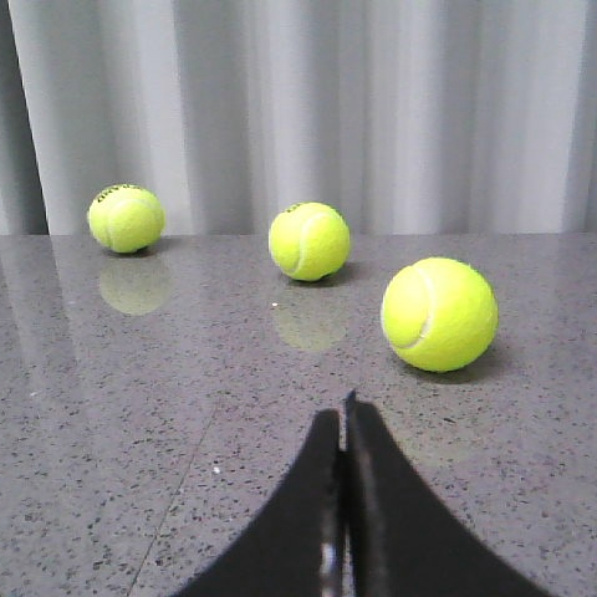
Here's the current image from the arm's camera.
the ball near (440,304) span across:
0.065 m.
